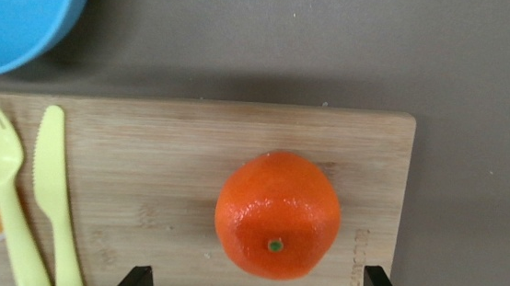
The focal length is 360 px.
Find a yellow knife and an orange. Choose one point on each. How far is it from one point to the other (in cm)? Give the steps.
Yellow knife: at (57, 200), depth ≈ 23.8 cm
Orange: at (277, 214), depth ≈ 19.0 cm
Offset in the image plane ≈ 14.9 cm
Depth offset = 23.8 - 19.0 = 4.8 cm
Total distance = sqrt(offset in the image plane^2 + depth offset^2) = sqrt(14.9^2 + 4.8^2) = 15.7 cm
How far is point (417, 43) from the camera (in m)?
0.235
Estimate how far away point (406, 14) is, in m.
0.229
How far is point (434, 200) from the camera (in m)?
0.267
